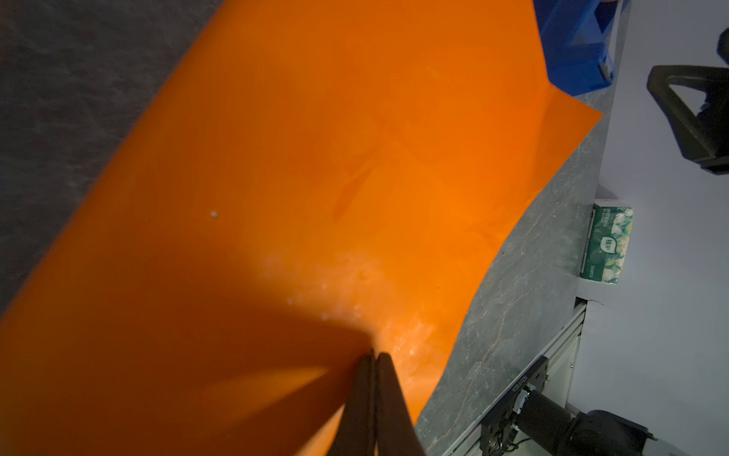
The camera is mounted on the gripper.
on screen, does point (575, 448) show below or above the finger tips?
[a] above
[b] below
[b] below
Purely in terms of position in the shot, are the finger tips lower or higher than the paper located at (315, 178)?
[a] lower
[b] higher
[a] lower
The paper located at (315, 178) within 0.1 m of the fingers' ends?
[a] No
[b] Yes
[b] Yes
